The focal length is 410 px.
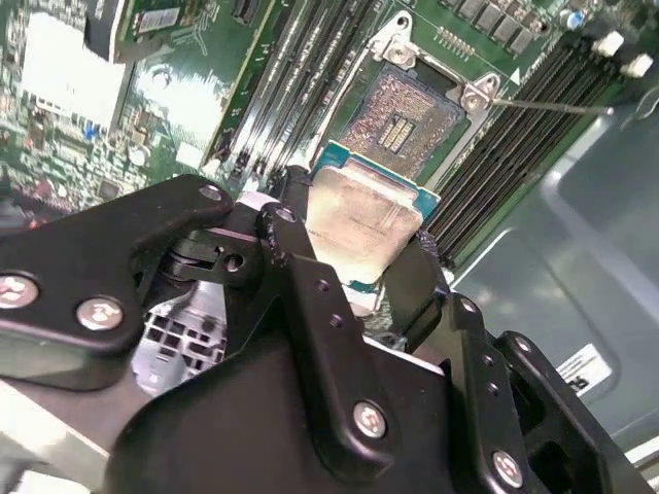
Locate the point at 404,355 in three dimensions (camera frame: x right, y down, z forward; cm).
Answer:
(1.8, 2.5, 9.4)

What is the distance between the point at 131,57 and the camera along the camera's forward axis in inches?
6.21

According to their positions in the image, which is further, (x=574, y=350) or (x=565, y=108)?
(x=565, y=108)

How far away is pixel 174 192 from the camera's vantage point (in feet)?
0.315

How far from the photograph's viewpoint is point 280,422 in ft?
0.205

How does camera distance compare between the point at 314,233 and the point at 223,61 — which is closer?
the point at 314,233

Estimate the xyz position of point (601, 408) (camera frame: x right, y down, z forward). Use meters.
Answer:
(0.108, 0.064, 0.159)

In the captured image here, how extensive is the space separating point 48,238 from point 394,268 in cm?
11.2

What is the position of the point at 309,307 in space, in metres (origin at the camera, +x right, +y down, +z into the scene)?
(-0.003, 0.012, 0.078)

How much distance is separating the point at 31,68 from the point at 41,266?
19.5 cm

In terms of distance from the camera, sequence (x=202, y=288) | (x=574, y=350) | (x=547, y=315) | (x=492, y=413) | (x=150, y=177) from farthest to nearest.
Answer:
1. (x=202, y=288)
2. (x=150, y=177)
3. (x=547, y=315)
4. (x=574, y=350)
5. (x=492, y=413)

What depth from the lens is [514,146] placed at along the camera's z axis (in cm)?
22.9

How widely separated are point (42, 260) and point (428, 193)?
0.115 meters

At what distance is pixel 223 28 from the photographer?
7.73 inches

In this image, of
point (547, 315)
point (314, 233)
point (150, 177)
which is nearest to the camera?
point (314, 233)

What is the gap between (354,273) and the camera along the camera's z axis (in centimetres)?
15.9

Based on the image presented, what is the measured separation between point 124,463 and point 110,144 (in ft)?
0.722

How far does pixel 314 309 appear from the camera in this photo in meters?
0.078

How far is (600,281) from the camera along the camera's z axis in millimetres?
182

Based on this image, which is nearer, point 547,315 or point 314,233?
point 314,233

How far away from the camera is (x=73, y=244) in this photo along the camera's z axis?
0.224ft

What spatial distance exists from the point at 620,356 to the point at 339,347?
0.147m

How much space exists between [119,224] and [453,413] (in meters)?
0.075
